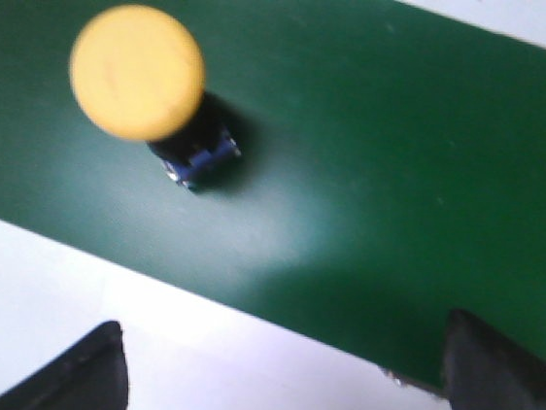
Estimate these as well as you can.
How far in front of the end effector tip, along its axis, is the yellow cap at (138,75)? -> 2.4 cm
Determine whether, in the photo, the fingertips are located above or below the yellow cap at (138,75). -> below
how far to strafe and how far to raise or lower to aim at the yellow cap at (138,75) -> 3.6 cm to the left, 6.4 cm up
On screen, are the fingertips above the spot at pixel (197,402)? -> yes
